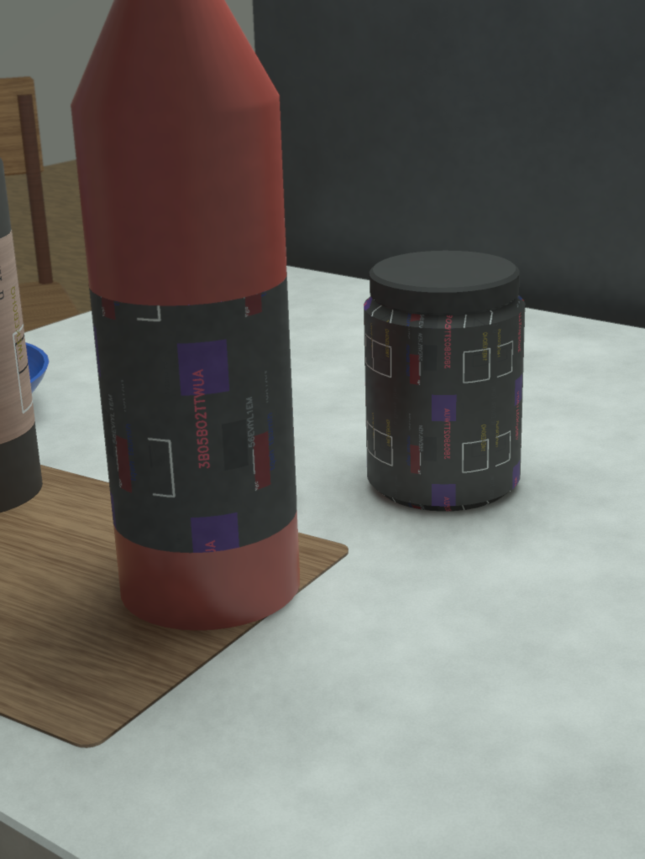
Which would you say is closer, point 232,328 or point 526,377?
point 232,328

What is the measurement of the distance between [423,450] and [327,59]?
22.48 inches

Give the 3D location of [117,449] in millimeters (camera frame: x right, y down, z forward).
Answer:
(-92, 9, 579)

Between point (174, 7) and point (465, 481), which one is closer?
point (174, 7)

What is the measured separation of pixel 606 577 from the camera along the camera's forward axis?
63.2cm

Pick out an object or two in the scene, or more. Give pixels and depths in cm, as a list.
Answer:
- jar (443,378): 67.2 cm

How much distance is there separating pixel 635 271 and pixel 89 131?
1.988ft

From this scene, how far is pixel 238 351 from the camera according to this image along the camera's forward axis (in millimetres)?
552

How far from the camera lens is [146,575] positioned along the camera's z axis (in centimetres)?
59.3

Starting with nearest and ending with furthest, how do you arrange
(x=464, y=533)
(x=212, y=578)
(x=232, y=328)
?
(x=232, y=328) → (x=212, y=578) → (x=464, y=533)

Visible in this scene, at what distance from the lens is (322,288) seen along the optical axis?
3.706ft

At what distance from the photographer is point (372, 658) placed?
1.873 ft

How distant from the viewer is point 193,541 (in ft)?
1.895

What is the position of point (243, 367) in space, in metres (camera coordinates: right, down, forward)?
(-0.034, -0.026, 0.555)

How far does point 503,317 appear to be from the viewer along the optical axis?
26.45 inches

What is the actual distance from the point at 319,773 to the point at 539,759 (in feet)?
0.279

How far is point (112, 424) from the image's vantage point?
576 millimetres

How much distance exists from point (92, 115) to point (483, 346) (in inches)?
9.63
